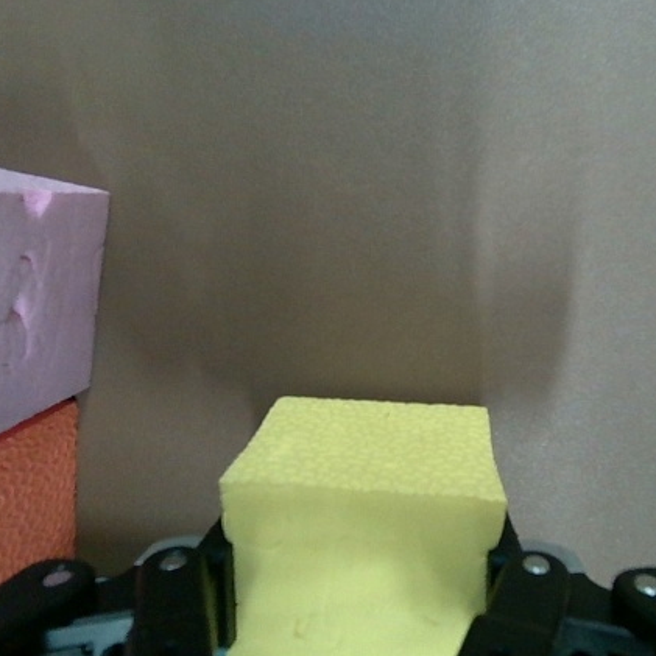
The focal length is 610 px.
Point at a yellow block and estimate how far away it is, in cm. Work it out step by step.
Position in the image: (365, 505)
Edges: (226, 532), (499, 532)
Span in pixels = 499 − 226 = 273 px
Real span ≈ 5.4 cm
Depth = focal length × real span / span in pixels = 610 × 5.4 / 273 = 12.1 cm
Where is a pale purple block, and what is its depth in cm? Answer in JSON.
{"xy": [5, 246], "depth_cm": 14.0}
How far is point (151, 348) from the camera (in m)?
0.185
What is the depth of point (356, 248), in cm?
17.6
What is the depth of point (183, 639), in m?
0.087
